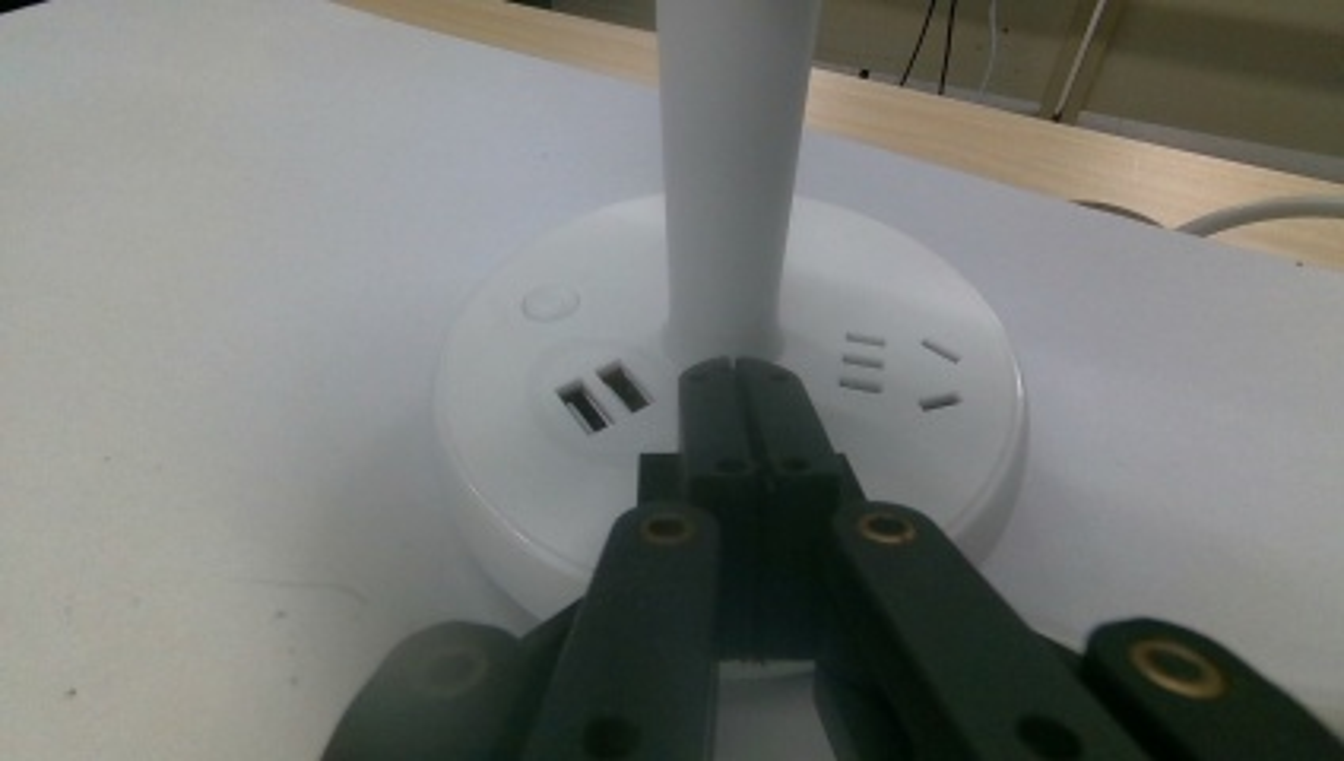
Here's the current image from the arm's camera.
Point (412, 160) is 0.000 m above the work surface.
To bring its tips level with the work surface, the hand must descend 0.037 m.
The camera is 0.123 m above the work surface.
